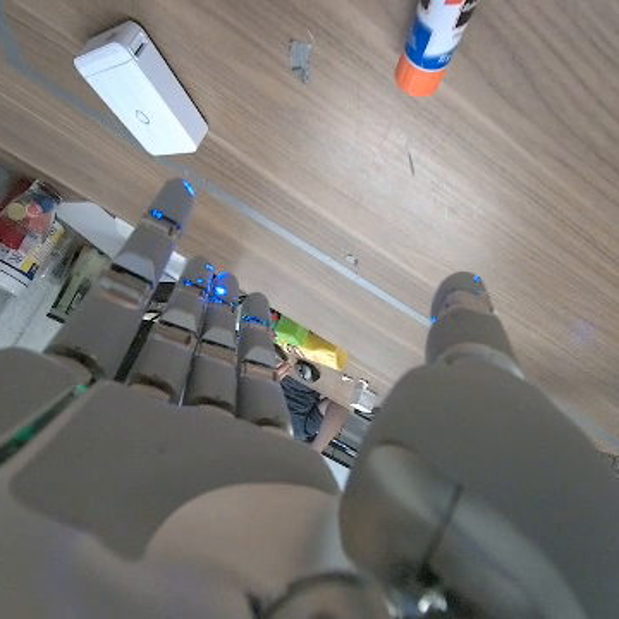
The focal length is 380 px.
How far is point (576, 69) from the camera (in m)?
0.201
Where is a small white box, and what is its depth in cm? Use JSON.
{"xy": [122, 67], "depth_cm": 29.8}
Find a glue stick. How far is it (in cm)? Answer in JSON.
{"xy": [423, 59], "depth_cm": 20.3}
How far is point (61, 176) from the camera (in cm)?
61.0
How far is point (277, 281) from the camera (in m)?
0.602
